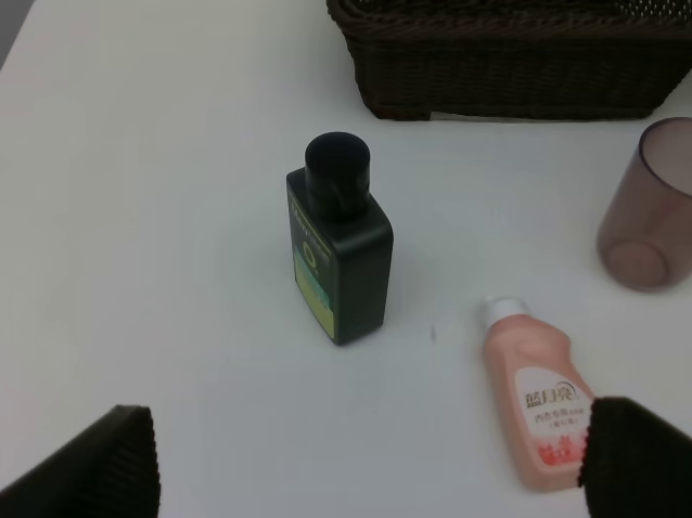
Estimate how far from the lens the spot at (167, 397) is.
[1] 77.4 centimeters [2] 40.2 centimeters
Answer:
2
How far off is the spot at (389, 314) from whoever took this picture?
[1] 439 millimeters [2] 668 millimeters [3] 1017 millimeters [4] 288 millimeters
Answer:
1
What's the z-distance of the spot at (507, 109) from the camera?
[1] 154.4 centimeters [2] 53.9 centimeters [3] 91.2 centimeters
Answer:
2
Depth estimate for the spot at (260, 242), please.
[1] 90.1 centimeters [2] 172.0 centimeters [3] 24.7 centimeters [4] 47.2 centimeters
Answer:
4
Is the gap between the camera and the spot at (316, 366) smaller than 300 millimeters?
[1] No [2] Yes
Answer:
1
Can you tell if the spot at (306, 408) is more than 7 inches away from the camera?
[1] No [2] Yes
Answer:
2
